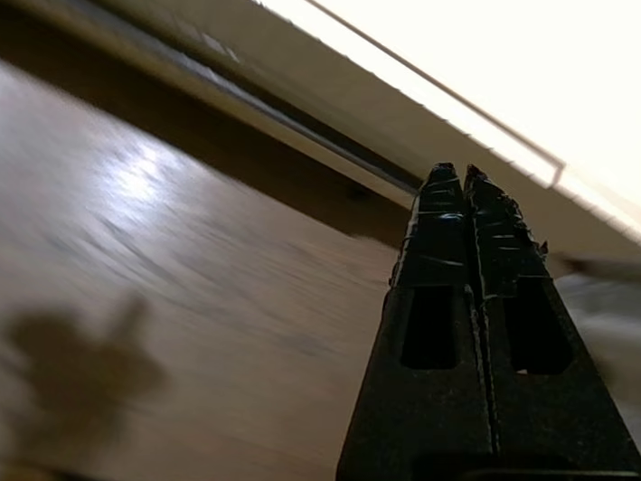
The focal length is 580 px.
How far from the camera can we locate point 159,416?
0.756 m

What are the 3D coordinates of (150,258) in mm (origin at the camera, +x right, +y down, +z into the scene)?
(-207, 21, 760)

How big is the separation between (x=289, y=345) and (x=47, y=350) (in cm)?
28.5

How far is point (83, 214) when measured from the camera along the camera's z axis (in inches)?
29.11

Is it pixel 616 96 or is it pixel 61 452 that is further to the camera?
pixel 61 452

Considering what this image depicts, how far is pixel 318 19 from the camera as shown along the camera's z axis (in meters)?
0.376

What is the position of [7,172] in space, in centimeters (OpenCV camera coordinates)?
(-35.3, -7.9, 71.8)

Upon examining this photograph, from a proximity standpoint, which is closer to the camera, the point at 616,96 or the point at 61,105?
the point at 616,96

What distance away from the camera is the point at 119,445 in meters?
0.740

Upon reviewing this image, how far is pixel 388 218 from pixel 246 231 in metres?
0.209

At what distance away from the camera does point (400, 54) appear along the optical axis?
393 mm

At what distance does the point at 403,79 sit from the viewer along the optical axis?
1.298 feet

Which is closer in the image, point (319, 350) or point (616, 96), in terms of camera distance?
point (616, 96)

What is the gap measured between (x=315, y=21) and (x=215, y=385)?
0.536m

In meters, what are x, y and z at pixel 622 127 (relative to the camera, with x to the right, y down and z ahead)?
(0.255, -0.095, 0.457)

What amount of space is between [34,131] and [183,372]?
33.7 cm

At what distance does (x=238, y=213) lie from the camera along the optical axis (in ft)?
2.611

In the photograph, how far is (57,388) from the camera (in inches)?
28.54

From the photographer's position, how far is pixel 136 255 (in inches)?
29.73

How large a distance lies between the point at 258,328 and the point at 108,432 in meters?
0.210

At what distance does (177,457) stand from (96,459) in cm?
9.1
